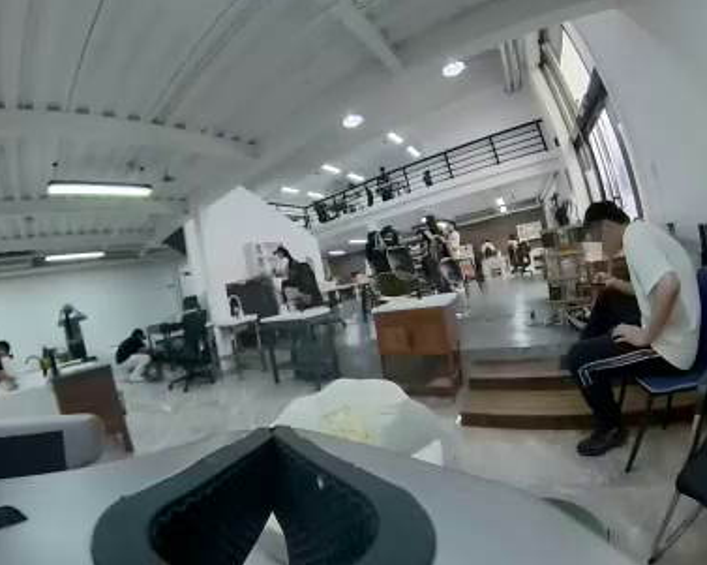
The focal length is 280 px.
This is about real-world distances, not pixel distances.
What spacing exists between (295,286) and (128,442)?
9.382 ft

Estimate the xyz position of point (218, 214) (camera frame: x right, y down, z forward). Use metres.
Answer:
(-2.249, -1.191, 4.372)

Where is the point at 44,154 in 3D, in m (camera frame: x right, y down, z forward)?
(-2.831, -1.316, 1.538)

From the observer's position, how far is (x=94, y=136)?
1.527m

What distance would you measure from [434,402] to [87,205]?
4599mm

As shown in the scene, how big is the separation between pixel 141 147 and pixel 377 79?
2403mm

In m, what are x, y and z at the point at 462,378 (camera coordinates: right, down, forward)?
(0.912, 0.765, 2.291)

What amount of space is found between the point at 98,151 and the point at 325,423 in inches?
125.79

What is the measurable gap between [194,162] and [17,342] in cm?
474.5

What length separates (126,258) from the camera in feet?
15.480

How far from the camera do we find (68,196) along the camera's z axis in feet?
7.875

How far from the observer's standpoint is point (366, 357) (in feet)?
9.119

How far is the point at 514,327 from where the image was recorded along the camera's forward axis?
103.86 inches

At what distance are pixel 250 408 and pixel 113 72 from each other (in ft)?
9.794

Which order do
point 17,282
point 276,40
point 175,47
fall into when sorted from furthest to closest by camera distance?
1. point 17,282
2. point 276,40
3. point 175,47

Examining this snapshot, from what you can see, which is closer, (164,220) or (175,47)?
(175,47)

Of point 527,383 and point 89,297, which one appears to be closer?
point 527,383

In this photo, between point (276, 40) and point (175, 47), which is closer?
point (175, 47)

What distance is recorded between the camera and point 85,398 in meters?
1.303

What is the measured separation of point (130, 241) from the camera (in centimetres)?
426.6

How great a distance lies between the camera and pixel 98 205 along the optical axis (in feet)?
9.117

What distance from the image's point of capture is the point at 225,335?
12.719 feet

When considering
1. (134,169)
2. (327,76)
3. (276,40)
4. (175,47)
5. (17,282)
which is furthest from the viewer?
(17,282)
